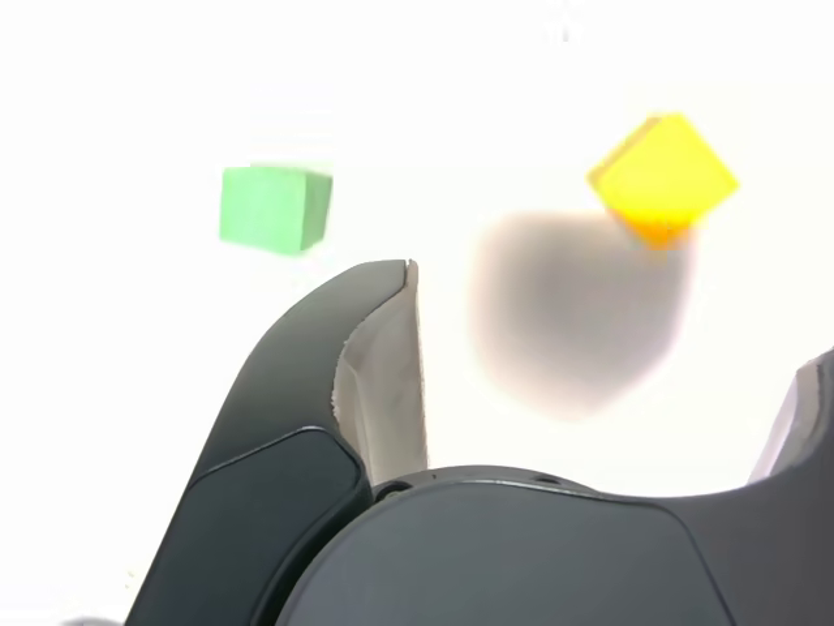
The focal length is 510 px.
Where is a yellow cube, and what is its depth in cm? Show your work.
Position in the image: (665, 174)
Edge pixels: (626, 138), (696, 222)
Size in the image = √((696 − 626)² + (222 − 138)²) = 109 px
Physical size ≈ 4.7 cm
Depth = focal length × physical size / size in the image = 510 × 4.7 / 109 = 22.0 cm
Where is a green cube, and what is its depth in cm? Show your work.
Position in the image: (273, 206)
Edge pixels: (221, 203), (326, 215)
Size in the image = √((326 − 221)² + (215 − 203)²) = 106 px
Physical size ≈ 4.8 cm
Depth = focal length × physical size / size in the image = 510 × 4.8 / 106 = 23.1 cm
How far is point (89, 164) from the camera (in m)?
0.265
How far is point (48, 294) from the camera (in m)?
0.297
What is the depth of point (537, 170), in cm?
23.5
